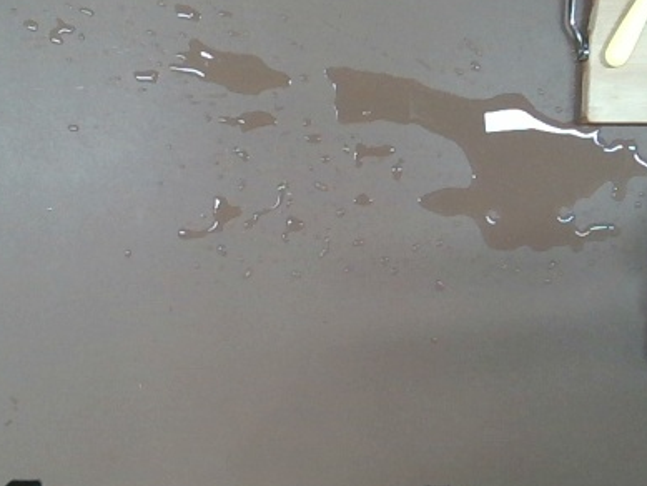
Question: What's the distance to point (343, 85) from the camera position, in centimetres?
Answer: 62.1cm

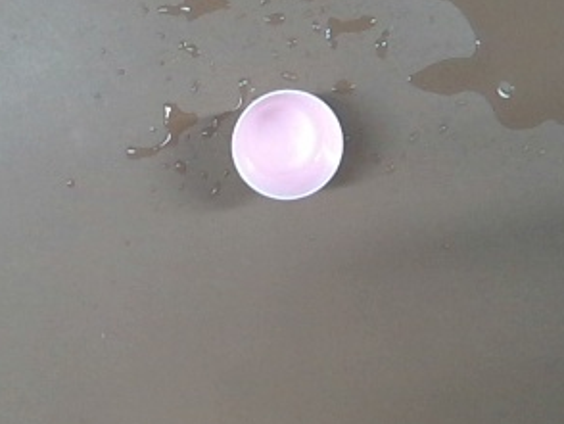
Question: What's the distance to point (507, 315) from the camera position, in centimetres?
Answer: 64.0cm

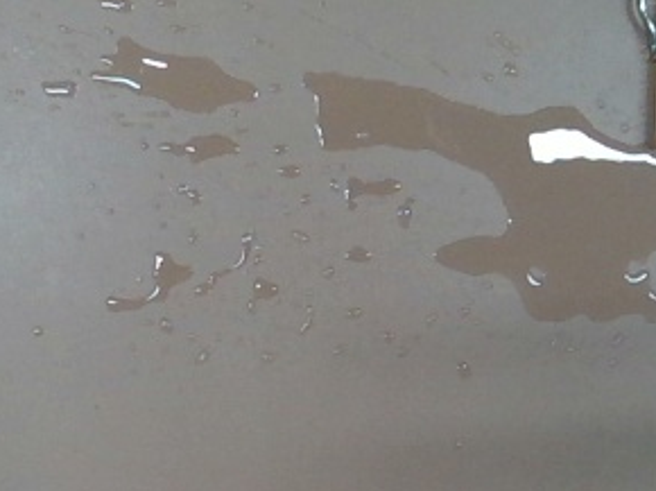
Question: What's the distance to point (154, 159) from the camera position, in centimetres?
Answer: 61.5cm

